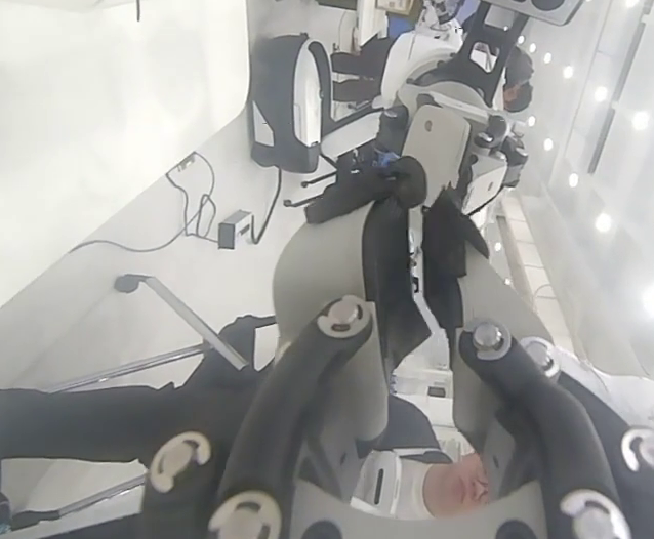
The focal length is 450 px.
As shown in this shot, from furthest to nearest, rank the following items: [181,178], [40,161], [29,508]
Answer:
[181,178] → [29,508] → [40,161]

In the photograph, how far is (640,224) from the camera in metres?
4.697

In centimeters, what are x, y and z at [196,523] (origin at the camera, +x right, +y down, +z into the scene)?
(-1.7, 3.5, 7.6)

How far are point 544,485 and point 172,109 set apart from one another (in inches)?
18.11

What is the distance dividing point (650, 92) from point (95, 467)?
589.7cm

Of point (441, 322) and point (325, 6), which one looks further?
point (325, 6)

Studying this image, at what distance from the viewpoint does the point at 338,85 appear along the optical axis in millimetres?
2814

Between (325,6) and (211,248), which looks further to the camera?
(325,6)

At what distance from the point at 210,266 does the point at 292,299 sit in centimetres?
223.3

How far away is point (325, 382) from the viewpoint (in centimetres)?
8.6

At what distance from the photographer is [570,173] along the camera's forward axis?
226.29 inches

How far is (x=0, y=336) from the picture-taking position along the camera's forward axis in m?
1.294

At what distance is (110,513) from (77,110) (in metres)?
0.391

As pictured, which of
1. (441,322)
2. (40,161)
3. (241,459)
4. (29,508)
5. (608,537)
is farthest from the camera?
(29,508)

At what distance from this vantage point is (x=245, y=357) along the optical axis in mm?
1417

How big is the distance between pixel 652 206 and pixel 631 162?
24.96 inches

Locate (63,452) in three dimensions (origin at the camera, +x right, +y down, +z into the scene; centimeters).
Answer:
(-48.7, 34.3, 108.6)

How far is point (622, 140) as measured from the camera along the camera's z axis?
4886mm

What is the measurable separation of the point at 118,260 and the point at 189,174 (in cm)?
47.6

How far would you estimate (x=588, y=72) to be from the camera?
17.707 feet

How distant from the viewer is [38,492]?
1.484 meters

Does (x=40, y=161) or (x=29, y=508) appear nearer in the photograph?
(x=40, y=161)

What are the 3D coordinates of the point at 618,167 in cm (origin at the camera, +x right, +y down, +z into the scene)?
(364.8, -127.7, 495.1)
